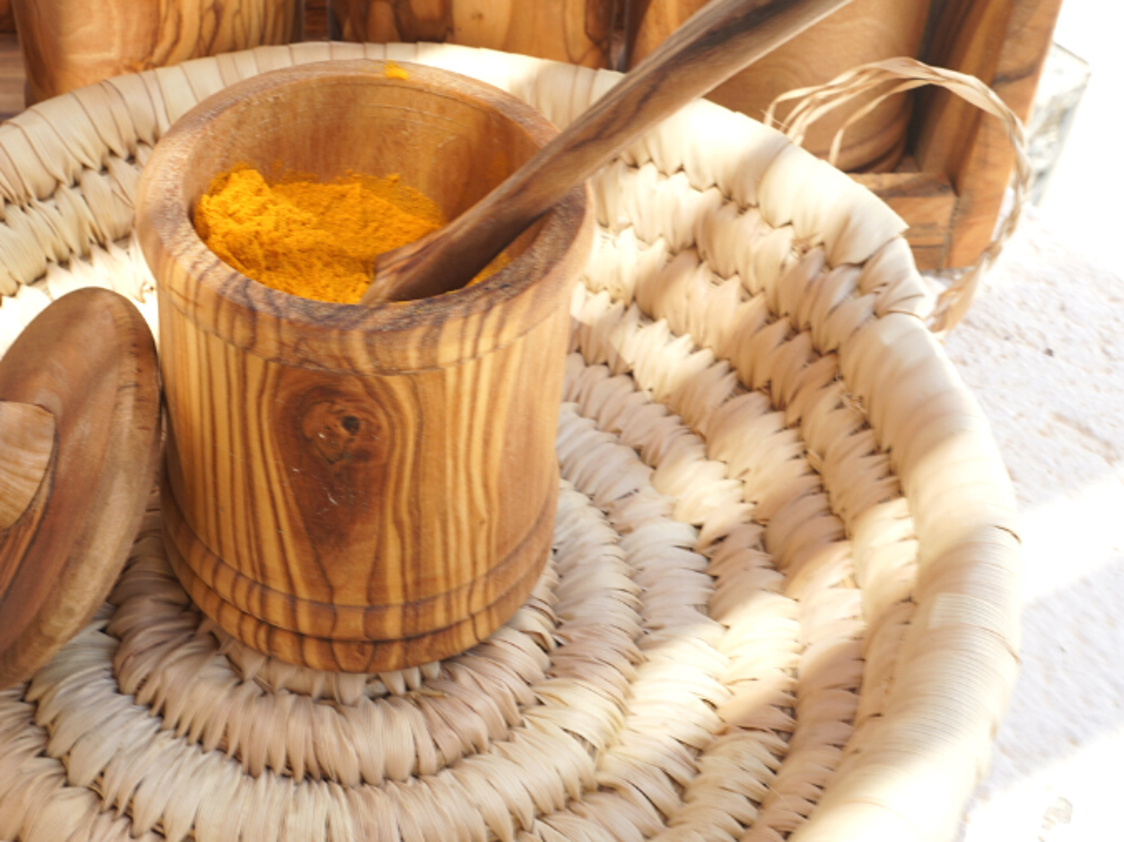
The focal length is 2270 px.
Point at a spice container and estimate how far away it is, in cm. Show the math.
Pixel: (360, 400)
Edges: (355, 65), (365, 669)
Span in pixels = √((365 − 355)² + (669 − 65)²) = 604 px
Actual span ≈ 9.5 cm
Distance from the camera = focal length × actual span / span in pixels = 2270 × 9.5 / 604 = 35.7 cm
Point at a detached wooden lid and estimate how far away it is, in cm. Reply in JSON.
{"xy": [39, 490], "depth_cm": 35.4}
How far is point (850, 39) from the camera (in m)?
0.47
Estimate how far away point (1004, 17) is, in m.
0.47
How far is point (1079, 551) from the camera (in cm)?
48.3
